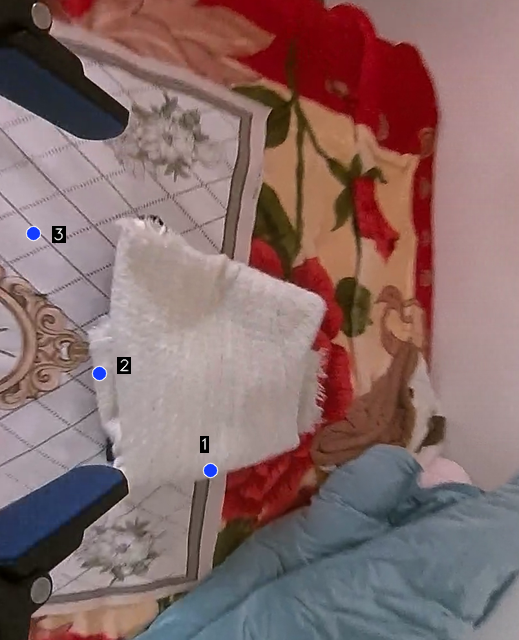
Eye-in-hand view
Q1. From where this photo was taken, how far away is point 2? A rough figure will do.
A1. 416 mm.

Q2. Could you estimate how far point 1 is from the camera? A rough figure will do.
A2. 425 mm.

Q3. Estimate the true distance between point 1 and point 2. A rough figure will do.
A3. 166 mm.

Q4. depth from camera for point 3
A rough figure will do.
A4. 408 mm.

